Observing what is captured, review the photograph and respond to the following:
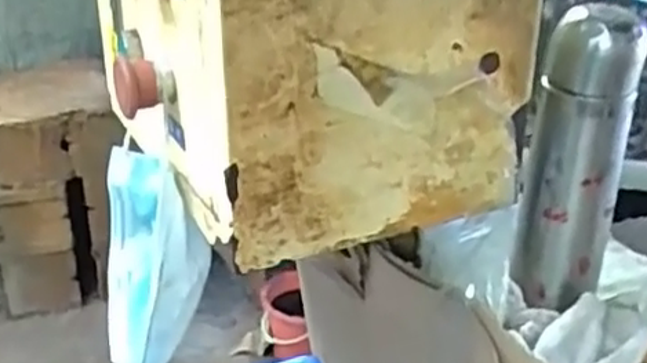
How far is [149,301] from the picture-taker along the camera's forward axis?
564mm

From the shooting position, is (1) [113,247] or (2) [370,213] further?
(1) [113,247]

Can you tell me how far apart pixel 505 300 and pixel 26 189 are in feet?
5.419

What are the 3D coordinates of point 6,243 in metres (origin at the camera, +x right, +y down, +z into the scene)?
(-0.793, 0.155, 2.116)

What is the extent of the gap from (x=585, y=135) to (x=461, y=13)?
18.0 cm

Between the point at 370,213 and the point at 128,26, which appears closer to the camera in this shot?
the point at 370,213

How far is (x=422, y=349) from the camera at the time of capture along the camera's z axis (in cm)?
67.0

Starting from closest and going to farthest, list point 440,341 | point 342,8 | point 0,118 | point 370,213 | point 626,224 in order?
point 342,8 < point 370,213 < point 440,341 < point 626,224 < point 0,118

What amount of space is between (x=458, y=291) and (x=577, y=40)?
0.635 feet

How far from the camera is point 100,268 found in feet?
7.148

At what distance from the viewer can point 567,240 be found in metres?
0.646

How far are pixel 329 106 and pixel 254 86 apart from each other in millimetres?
49

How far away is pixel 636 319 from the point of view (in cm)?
58.5

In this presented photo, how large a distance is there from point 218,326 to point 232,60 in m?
1.841

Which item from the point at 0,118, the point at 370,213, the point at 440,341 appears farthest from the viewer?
the point at 0,118

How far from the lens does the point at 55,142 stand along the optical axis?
6.828 ft

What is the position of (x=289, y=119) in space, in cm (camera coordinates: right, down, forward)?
(-1.9, -3.4, 46.4)

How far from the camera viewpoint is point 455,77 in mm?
500

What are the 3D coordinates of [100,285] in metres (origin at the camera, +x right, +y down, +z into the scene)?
(-0.578, 0.268, 2.194)

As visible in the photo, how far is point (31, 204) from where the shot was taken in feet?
6.767

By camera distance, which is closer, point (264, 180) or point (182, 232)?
point (264, 180)

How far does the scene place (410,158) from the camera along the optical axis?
50.9 centimetres

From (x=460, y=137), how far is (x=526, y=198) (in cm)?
16.3
